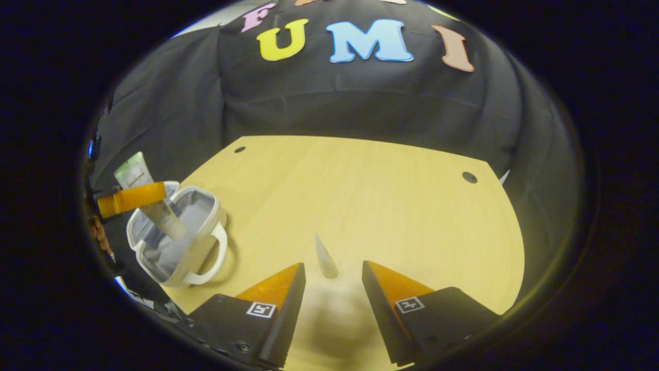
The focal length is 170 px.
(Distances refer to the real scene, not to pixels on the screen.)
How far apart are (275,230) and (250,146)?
19.48 inches

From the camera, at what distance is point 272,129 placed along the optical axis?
0.803m

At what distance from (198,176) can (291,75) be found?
660 millimetres

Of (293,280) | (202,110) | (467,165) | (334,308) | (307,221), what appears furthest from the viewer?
(202,110)

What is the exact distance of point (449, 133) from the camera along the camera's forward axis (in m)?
0.530

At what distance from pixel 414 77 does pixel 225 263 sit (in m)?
0.882

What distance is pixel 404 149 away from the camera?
46.5 cm

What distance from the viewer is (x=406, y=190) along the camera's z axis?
13.10 inches

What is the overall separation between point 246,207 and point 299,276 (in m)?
0.284

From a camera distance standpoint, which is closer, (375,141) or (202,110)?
(375,141)

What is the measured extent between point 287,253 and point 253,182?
0.854 feet

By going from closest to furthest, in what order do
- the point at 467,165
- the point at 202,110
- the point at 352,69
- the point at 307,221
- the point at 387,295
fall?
the point at 387,295 → the point at 307,221 → the point at 467,165 → the point at 352,69 → the point at 202,110

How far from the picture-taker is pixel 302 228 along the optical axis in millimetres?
290

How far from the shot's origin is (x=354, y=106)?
613 millimetres

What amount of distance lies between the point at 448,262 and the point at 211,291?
0.414 meters

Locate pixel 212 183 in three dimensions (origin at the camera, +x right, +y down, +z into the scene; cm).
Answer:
(-38.2, -2.6, 44.5)

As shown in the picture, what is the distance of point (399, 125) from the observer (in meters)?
0.599

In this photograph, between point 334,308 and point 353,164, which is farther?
point 353,164

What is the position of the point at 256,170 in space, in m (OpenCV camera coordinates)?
(-0.219, -0.066, 0.458)

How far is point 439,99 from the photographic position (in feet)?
1.527

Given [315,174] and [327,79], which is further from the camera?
[327,79]

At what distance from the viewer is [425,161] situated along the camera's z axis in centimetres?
41.0

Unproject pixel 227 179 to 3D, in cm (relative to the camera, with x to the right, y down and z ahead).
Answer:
(-31.8, -4.0, 44.7)
